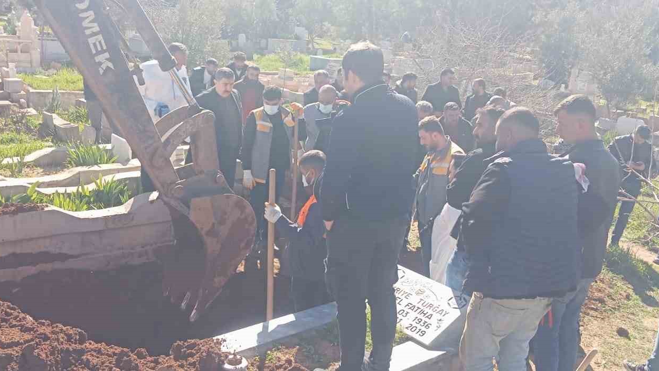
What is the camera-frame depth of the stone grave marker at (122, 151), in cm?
703.9
